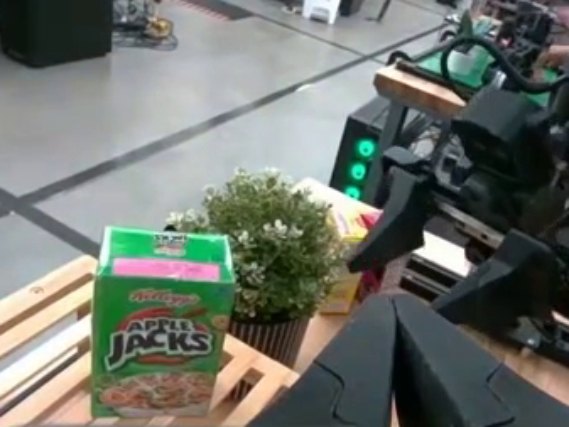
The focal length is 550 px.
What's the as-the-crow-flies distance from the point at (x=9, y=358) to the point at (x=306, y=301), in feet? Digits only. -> 0.8
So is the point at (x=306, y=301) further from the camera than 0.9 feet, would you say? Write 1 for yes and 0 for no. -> 1
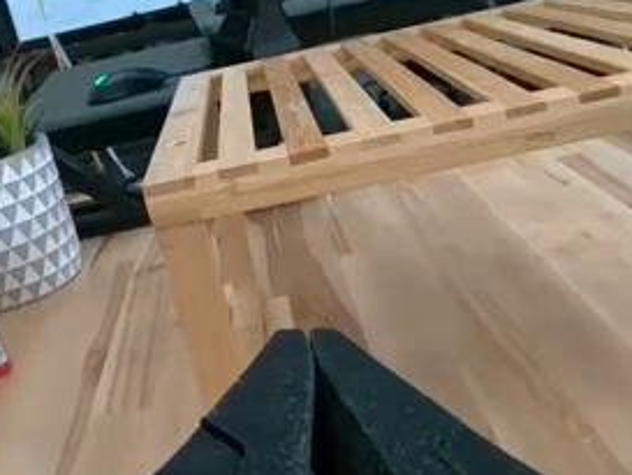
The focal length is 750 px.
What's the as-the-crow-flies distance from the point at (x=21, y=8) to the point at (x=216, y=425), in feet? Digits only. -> 10.4
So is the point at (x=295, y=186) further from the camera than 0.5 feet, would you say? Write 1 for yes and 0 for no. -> 1
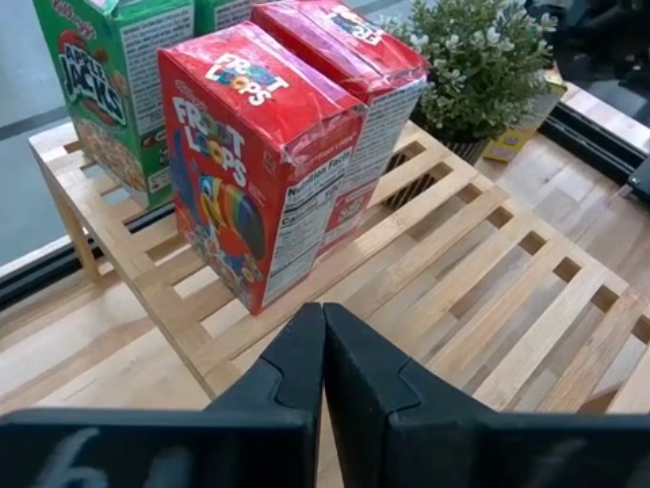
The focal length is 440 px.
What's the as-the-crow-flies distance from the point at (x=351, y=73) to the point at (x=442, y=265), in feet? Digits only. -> 0.5
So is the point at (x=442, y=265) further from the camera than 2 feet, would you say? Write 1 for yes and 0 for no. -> 0
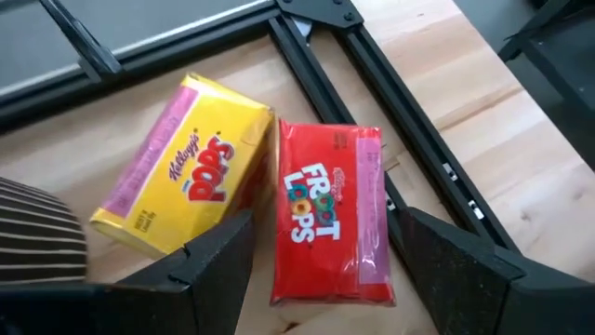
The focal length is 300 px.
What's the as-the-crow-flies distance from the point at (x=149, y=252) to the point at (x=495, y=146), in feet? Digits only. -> 0.9
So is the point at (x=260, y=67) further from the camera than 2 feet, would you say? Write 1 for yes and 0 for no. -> 0
